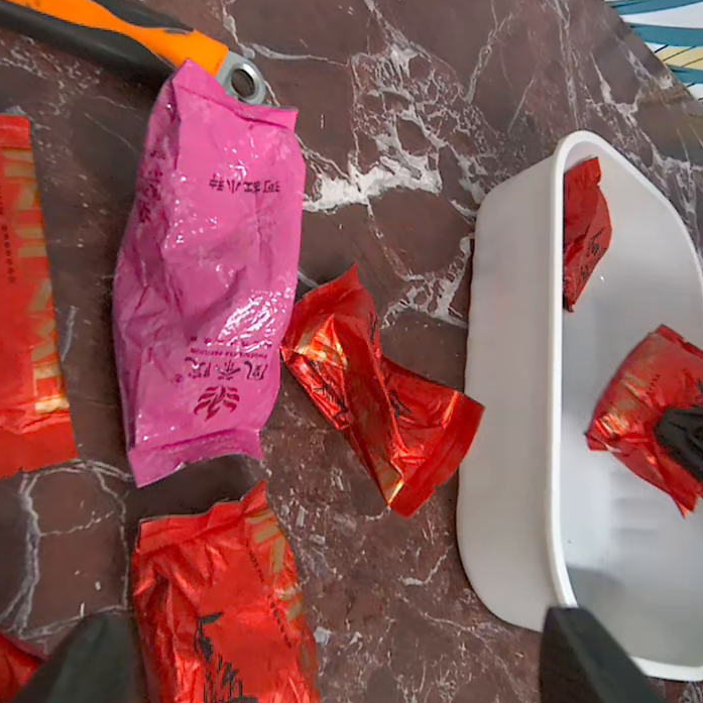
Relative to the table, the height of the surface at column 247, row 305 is 44 mm.
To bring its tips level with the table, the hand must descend 150 mm.
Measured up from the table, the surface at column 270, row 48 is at 0 mm.
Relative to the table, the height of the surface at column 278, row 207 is 48 mm.
